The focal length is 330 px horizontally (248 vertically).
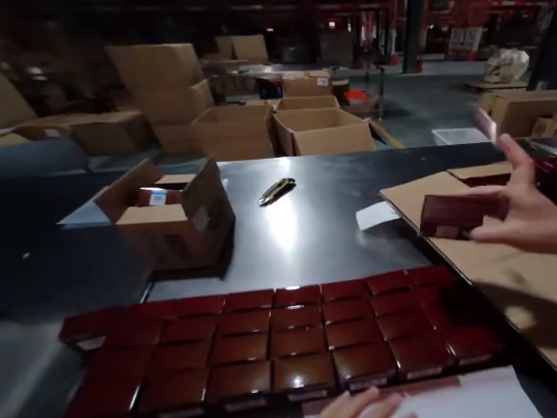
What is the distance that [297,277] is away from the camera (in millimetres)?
558

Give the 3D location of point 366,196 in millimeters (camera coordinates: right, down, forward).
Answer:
(226, -45, 821)

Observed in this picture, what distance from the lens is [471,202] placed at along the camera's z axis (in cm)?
29.8

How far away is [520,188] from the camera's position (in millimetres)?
261

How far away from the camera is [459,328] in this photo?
333 millimetres

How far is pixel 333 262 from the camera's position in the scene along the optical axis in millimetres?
591

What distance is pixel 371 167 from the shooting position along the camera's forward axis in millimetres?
984

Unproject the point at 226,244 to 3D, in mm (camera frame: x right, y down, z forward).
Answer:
(-99, 97, 691)

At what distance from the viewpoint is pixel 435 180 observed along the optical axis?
658 millimetres

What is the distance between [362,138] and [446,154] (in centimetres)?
117.5

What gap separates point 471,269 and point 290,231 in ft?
1.28

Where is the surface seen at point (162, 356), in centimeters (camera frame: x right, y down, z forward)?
(-12.6, 21.8, 38.5)

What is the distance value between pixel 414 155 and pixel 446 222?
2.691ft

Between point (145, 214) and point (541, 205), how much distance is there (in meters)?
0.55

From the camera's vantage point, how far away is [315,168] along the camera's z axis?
40.35 inches

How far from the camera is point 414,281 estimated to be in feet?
1.38
